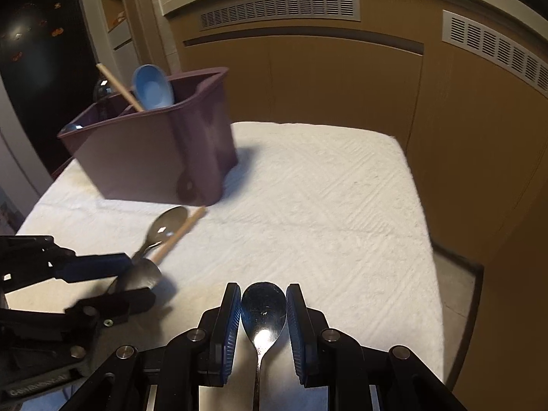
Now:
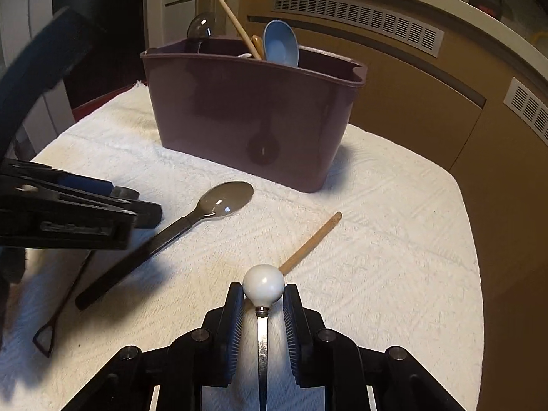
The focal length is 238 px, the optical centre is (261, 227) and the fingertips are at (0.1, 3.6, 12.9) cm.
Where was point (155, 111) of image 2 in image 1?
[87, 174]
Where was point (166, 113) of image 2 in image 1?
[95, 173]
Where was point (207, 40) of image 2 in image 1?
[108, 99]
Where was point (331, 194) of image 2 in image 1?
[228, 200]
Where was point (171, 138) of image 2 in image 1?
[107, 190]
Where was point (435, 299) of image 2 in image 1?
[348, 282]
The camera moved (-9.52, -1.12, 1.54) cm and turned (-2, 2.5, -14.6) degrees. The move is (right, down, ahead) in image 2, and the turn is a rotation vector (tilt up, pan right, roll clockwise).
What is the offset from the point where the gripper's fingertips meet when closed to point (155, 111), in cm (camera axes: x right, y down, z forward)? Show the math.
In image 1: (87, 174)
Lens distortion: too large to triangulate
Depth by eye ≈ 19.7 cm
Right of the camera ≈ -10.5 cm
Down from the camera ≈ -11.5 cm
From the fingertips = (right, down, depth) − fingertips = (-10.5, -11.5, 19.7) − (0.1, 3.6, 12.9) = (-10.6, -15.1, 6.8) cm
Between the fingers? no
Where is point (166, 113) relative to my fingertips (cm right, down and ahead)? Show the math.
In image 1: (95, 173)
Lens distortion: too large to triangulate
Depth by eye ≈ 19.3 cm
Right of the camera ≈ -9.0 cm
Down from the camera ≈ -10.8 cm
From the fingertips = (right, down, depth) − fingertips = (-9.0, -10.8, 19.3) − (0.1, 3.6, 12.9) = (-9.1, -14.4, 6.4) cm
Between the fingers? no
